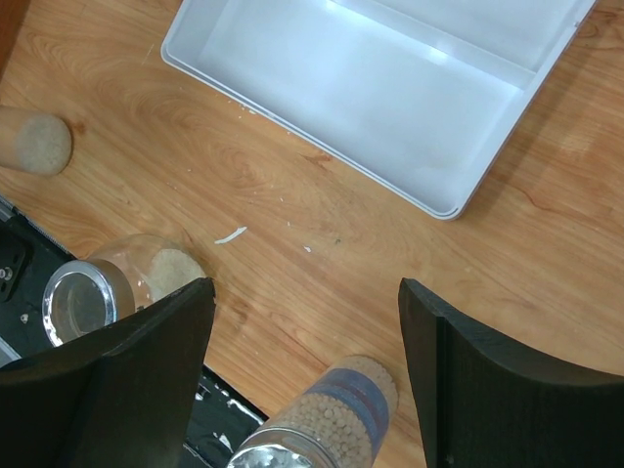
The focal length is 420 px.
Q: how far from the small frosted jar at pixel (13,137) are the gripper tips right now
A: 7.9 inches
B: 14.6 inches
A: B: 14.6 inches
